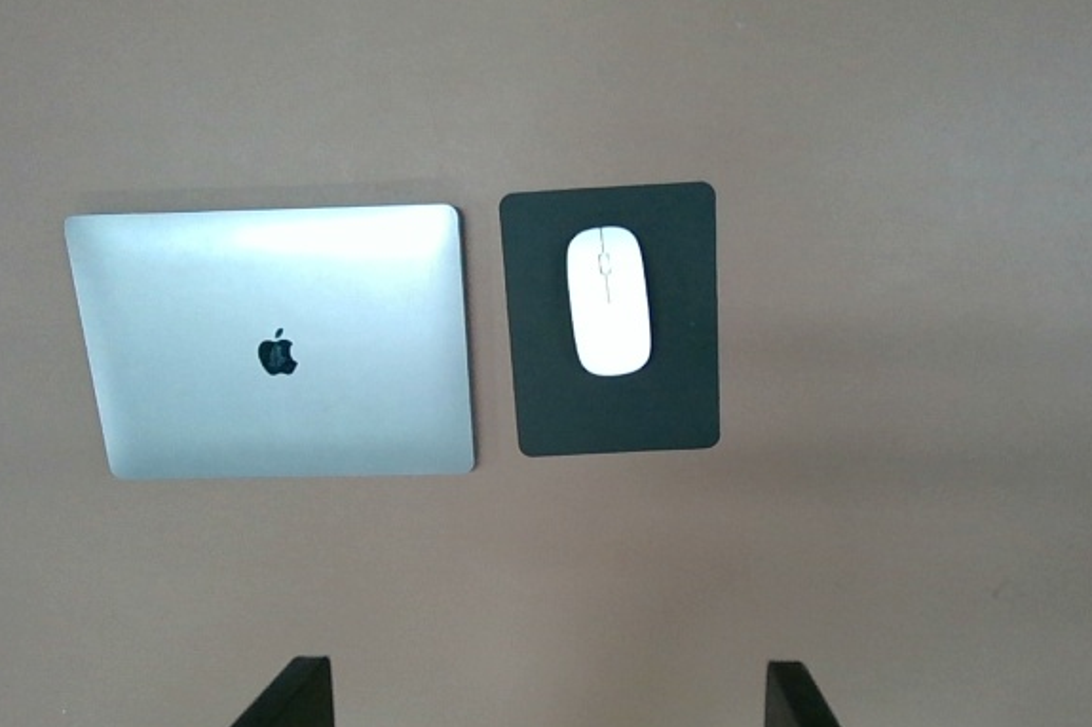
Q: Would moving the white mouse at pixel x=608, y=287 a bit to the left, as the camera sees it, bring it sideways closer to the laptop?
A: yes
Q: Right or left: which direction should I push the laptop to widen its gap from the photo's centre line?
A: left
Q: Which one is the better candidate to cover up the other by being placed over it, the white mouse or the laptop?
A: the laptop
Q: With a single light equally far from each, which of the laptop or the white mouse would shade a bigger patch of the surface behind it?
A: the laptop
